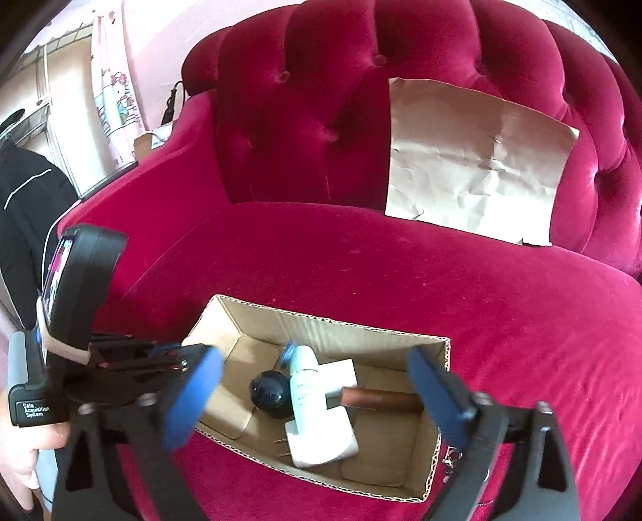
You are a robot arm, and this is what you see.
Prompt: The spot at [516, 309] — depth in cm? A rough figure will do.
Response: Approximately 23 centimetres.

Prompt: What's the range from the camera to the spot at [343, 112] in cm? A rough figure will do.
Response: Its depth is about 36 centimetres.

Prompt: Please compute the straight-line distance between the spot at [516, 309] and the spot at [336, 178]. (Unit: cm) A rough figure will do.
Response: About 37 centimetres.

Prompt: Say which is more distant from the camera: the spot at [148, 132] or the spot at [242, 441].
Response: The spot at [148, 132] is deeper.

Prompt: Let me know how far beyond the spot at [435, 111] the spot at [336, 178] sits along the viewing direction. (Unit: cm) A rough figure will do.
Response: Looks like 17 centimetres.

Prompt: For the log: distance between the spot at [148, 132] and the spot at [242, 441] in cm? A rough figure will do.
Response: About 66 centimetres apart.

Prompt: depth of the spot at [508, 372]
(Unit: cm) A rough figure will do.
Response: Close to 19 centimetres.

Prompt: The spot at [508, 372] is how far from the spot at [343, 112] in cm? A rough figure will do.
Response: Around 45 centimetres, point to point.

